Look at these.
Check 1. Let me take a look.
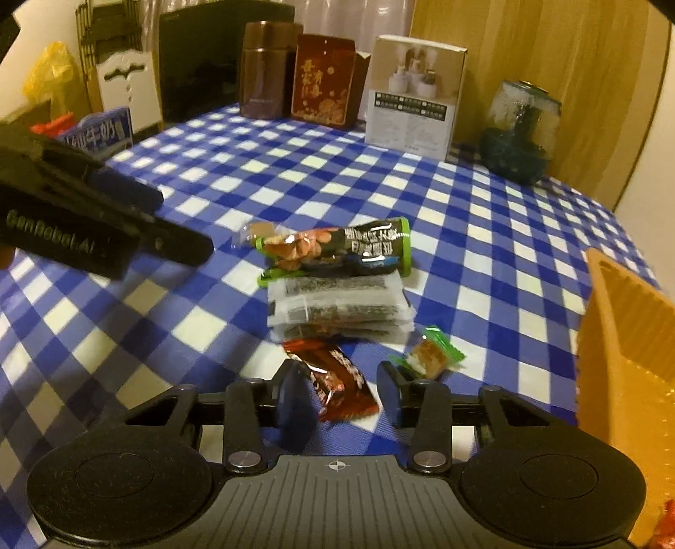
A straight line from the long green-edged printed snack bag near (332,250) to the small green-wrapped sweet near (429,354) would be 0.09 metres long.
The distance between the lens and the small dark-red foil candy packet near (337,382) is 0.16 metres.
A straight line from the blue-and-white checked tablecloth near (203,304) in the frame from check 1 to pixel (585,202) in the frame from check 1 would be 0.64 metres long.
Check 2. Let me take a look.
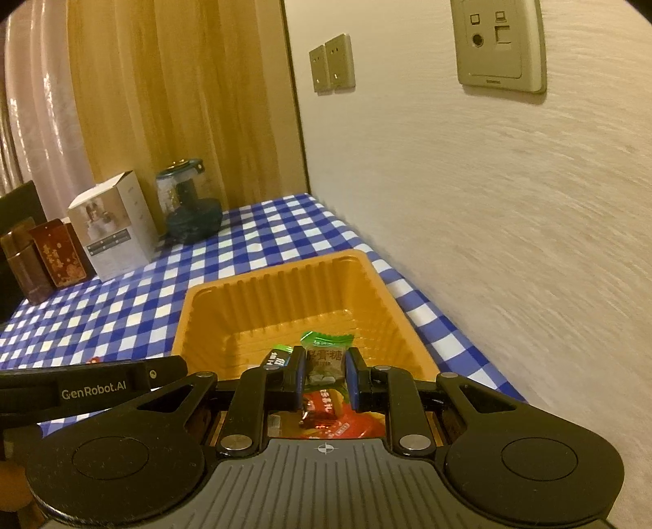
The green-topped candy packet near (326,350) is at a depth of 0.14 metres.
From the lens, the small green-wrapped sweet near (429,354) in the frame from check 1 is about 0.17 metres away.
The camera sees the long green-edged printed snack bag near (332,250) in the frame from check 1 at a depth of 0.21 metres.
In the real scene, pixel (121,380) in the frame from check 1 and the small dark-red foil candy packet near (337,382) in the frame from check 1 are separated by 0.13 metres, point to point.
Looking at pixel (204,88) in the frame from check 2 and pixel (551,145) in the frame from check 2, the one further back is pixel (204,88) in the frame from check 2.
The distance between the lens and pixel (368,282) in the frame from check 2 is 0.30 metres.
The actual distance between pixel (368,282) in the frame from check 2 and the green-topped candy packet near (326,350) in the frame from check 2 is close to 0.18 metres.
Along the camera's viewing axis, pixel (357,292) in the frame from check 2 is 0.34 metres out.
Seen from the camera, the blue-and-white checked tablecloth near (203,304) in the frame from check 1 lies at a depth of 0.20 metres.
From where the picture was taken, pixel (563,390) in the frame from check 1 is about 0.17 metres away.
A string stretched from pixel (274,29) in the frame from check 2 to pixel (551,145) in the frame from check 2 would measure 0.65 metres.
